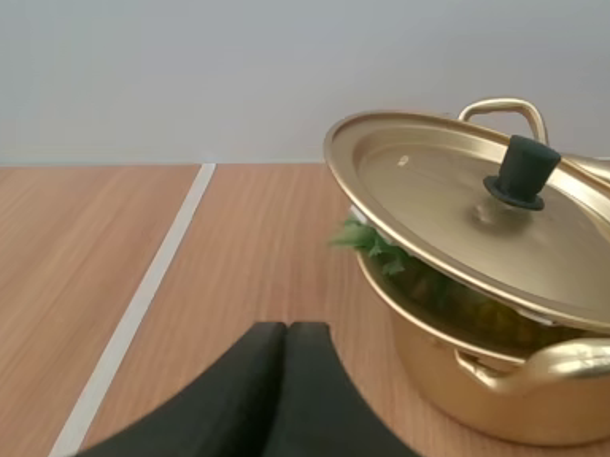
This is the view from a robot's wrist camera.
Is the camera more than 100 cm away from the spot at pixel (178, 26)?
no
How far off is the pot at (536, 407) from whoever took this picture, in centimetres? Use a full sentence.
The camera is separated from the pot at (536, 407) by 22.8 cm.
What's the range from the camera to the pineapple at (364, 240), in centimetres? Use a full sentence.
The pineapple at (364, 240) has a depth from the camera of 27.2 cm.
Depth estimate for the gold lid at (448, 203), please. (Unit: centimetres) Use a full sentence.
The gold lid at (448, 203) lies at roughly 24.6 cm from the camera.
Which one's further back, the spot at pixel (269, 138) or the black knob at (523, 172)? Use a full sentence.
When the spot at pixel (269, 138) and the black knob at (523, 172) are compared by camera distance, the farther is the spot at pixel (269, 138).
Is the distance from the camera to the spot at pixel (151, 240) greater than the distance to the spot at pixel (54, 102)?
no
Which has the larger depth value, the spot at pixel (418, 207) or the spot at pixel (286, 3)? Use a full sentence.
Ranking the spot at pixel (418, 207) and the spot at pixel (286, 3) by depth, the farther comes out as the spot at pixel (286, 3).
